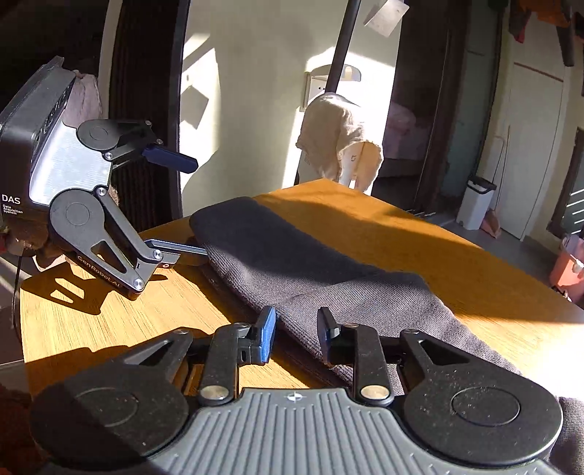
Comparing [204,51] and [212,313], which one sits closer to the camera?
[212,313]

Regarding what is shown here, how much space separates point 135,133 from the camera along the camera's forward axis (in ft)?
0.669

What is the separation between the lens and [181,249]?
199 mm

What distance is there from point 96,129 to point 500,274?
20.37 inches

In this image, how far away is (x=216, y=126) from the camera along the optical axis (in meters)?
0.608

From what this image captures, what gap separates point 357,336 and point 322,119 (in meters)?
0.529

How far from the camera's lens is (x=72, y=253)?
136mm

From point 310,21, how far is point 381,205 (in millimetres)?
571

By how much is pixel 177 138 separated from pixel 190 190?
15.0 centimetres

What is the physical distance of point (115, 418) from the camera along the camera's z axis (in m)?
0.039

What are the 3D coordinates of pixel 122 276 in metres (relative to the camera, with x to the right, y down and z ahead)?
(-0.110, 0.017, 0.148)

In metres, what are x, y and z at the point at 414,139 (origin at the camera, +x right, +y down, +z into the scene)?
(1.042, -0.959, 2.098)

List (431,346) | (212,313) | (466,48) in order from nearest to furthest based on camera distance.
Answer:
(431,346), (212,313), (466,48)

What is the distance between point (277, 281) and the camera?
236 mm

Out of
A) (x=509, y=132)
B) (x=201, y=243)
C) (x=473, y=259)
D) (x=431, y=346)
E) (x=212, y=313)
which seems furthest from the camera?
(x=509, y=132)

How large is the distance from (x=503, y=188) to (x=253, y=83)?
2.250m

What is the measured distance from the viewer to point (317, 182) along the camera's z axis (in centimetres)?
50.6

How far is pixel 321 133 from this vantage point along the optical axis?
0.530m

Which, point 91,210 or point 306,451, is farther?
point 91,210

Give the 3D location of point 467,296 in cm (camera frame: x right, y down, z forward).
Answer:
(20.2, 5.6, 27.1)

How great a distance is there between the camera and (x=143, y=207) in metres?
0.699

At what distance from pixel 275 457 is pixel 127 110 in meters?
0.756

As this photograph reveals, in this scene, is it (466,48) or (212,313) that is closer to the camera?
(212,313)
